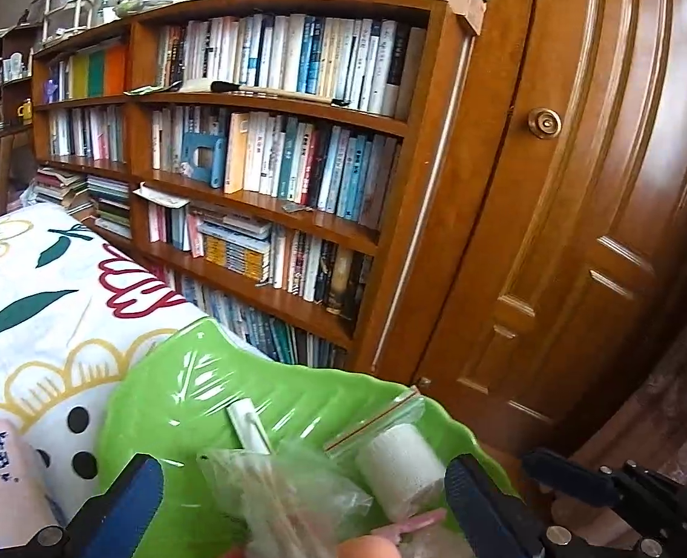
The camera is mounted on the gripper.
Q1. how far apart the white bandage roll @ (401, 468) and the flowered tablecloth @ (2, 314)
(in cm)
A1. Roughly 33.9 centimeters

Q2. how far apart point (206, 379) and the bookcase @ (280, 169)
(in cm)
A2. Roughly 75.1 centimeters

Q3. how far apart point (204, 51) and the green leaf-shaped tray @ (195, 374)
(in cm)
A3. Roughly 94.6 centimeters

